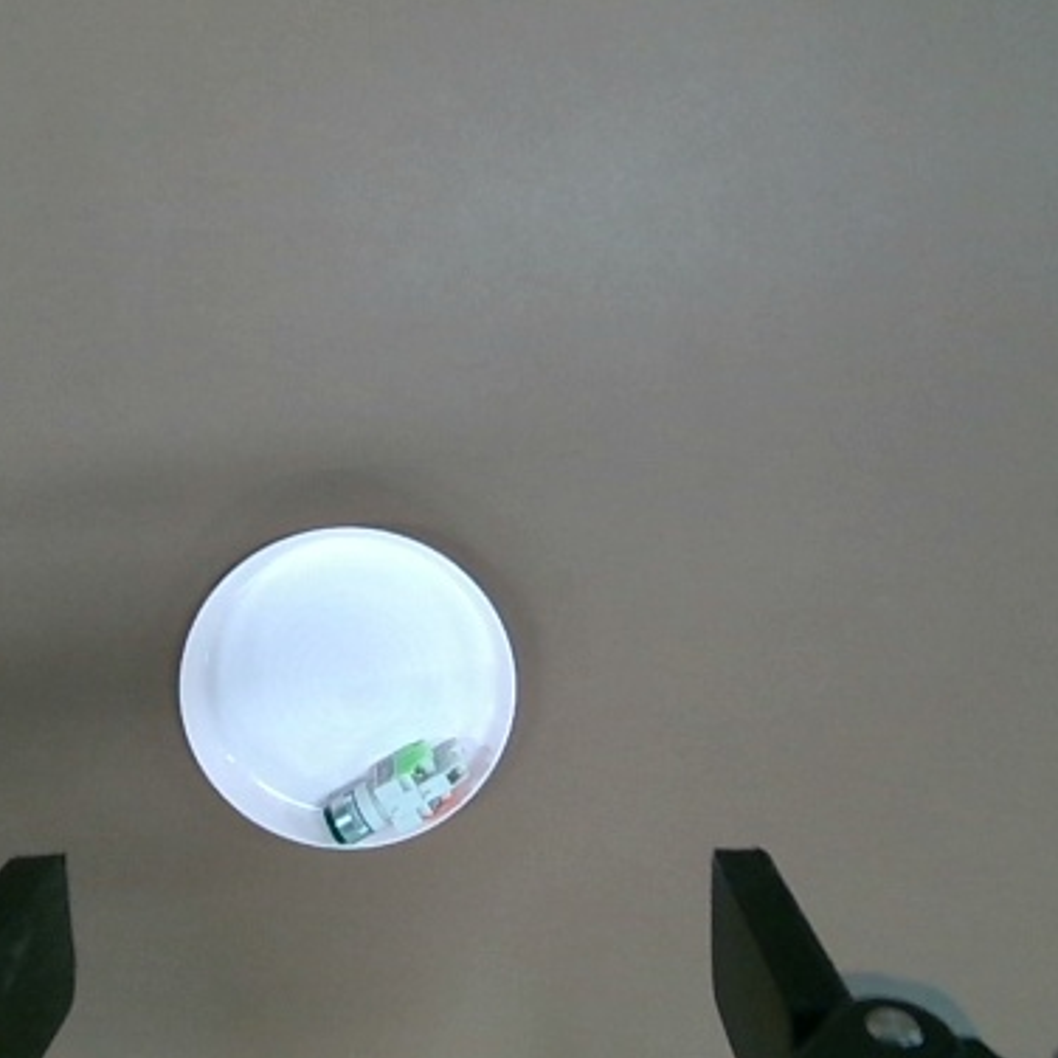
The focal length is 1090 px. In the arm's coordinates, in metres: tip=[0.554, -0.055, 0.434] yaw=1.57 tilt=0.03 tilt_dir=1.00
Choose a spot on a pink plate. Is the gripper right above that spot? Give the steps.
Pink plate: at (316, 642)
Going straight down, the gripper lands at: (411, 479)
Offset right in the picture: about -0.054 m
Offset up in the picture: about -0.090 m
Picture right, in the arm's axes = (cos(yaw), sin(yaw)) = (cos(1.57), sin(1.57)) = (0.001, 1.000)
Picture up, in the arm's axes = (-sin(yaw), cos(yaw)) = (-1.000, 0.001)
Move = offset right * picture right + offset up * picture up = -0.054 * (0.001, 1.000) + (-0.090) * (-1.000, 0.001) = (0.090, -0.054) m
Target = tip + move = (0.554, -0.055) + (0.090, -0.054) = (0.644, -0.109) m
Distance to move = sqrt(0.090^2 + (-0.054)^2) = 0.105 m
Lined up (within 0.02 m)? 0.105 >= 0.02, so no
